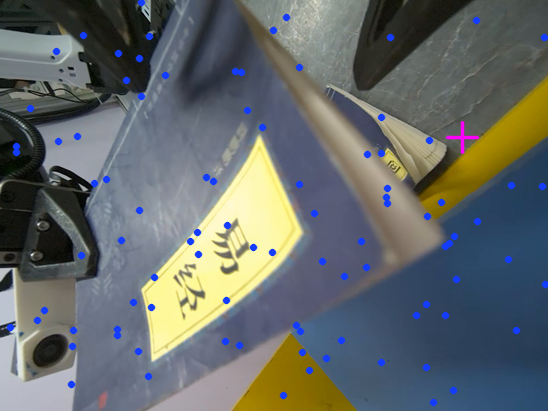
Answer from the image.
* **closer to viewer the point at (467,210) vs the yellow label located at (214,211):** the yellow label located at (214,211)
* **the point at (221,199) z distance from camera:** 7.1 centimetres
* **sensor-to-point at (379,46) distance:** 8.2 centimetres
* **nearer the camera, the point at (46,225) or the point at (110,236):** the point at (110,236)
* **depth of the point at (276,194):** 5.7 centimetres
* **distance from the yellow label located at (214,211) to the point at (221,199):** 0.5 centimetres
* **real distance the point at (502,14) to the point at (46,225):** 36.1 centimetres
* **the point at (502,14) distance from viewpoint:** 18.5 centimetres
